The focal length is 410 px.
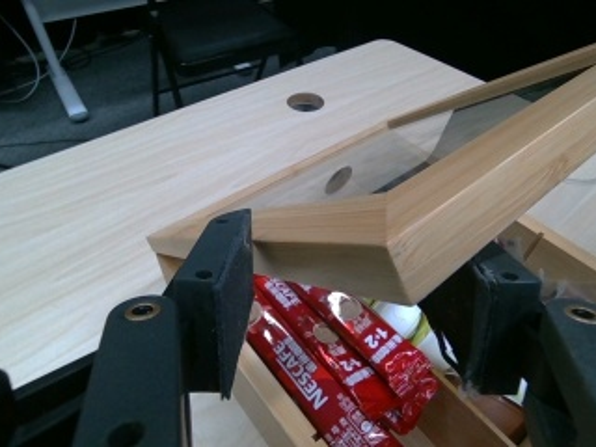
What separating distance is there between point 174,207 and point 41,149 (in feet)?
4.596

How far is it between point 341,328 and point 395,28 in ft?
4.321

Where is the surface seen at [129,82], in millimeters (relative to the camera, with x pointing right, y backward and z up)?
(-771, -1860, 645)

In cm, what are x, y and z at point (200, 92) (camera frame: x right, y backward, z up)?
(-42.3, -175.8, 57.0)

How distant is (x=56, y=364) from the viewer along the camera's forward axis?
287mm

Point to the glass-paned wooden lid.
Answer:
[470, 176]

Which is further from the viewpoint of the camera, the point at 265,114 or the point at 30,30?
the point at 30,30

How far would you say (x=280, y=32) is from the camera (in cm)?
122.5

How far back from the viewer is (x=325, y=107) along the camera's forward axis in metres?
0.533

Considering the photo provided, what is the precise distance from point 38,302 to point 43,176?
166 mm

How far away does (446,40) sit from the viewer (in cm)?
114.2

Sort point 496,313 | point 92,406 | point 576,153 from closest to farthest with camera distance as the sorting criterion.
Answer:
point 92,406 → point 496,313 → point 576,153

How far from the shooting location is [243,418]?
0.862ft

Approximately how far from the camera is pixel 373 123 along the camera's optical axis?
50.7 cm

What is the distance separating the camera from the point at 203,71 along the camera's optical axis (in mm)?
1163

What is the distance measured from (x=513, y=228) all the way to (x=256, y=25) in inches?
46.13

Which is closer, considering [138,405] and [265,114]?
[138,405]

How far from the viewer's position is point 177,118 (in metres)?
0.507
